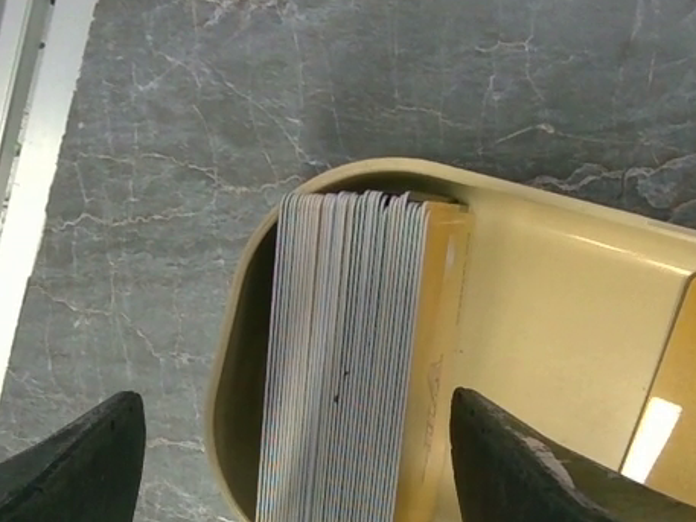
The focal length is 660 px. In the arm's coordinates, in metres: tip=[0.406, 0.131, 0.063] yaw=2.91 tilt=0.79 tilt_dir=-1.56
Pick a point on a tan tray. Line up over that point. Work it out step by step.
Tan tray: at (585, 271)
Going straight down, the gripper lands at: (294, 405)
Error right in the image ≈ 0.067 m
Error up in the image ≈ 0.028 m
Image right, in the arm's axes = (cos(yaw), sin(yaw)) = (cos(2.91), sin(2.91)) = (-0.973, 0.230)
Image up, in the arm's axes = (-sin(yaw), cos(yaw)) = (-0.230, -0.973)
Move = error right * image right + error up * image up = 0.067 * (-0.973, 0.230) + 0.028 * (-0.230, -0.973) = (-0.072, -0.012) m
Target = tip + move = (0.406, 0.131) + (-0.072, -0.012) = (0.334, 0.119) m
Length of the move = sqrt((-0.072)^2 + (-0.012)^2) = 0.073 m
Lined up to begin with (within 0.02 m)? 0.073 >= 0.02, so no
